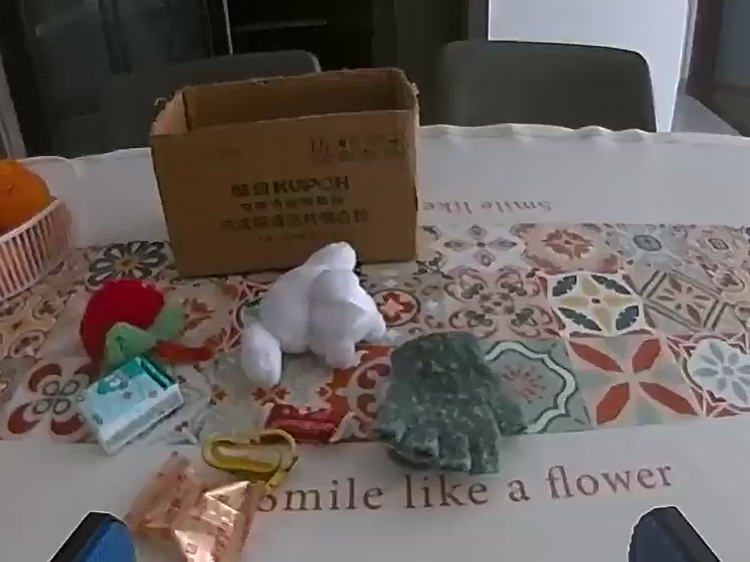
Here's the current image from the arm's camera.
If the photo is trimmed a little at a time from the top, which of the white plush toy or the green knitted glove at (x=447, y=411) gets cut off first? the white plush toy
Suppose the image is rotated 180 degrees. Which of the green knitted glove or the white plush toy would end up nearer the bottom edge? the white plush toy
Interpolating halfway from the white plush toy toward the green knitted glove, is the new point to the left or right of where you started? right
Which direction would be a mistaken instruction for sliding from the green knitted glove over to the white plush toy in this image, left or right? right
